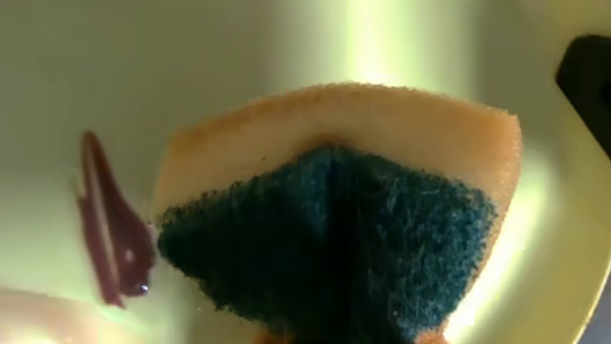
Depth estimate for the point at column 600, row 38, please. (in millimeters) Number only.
124

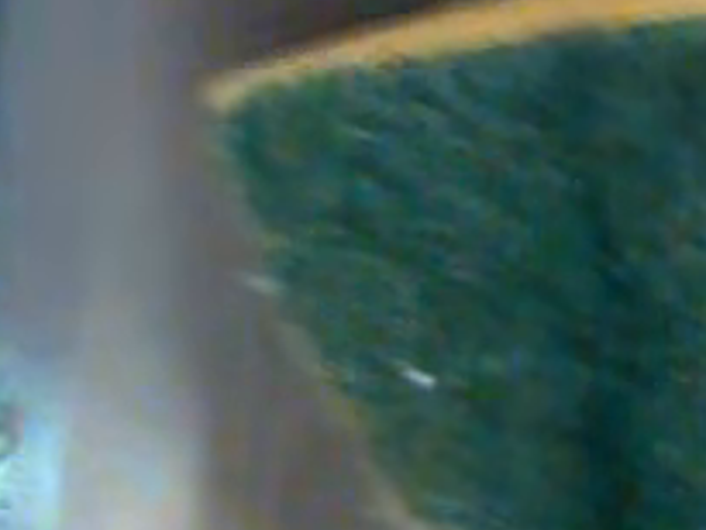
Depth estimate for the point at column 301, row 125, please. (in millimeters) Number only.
86

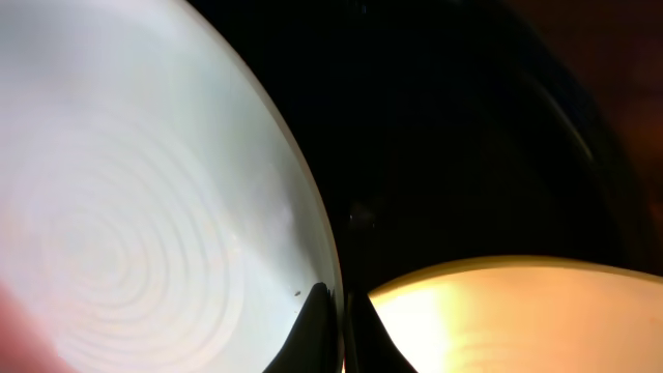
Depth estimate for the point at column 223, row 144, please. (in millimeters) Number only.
110

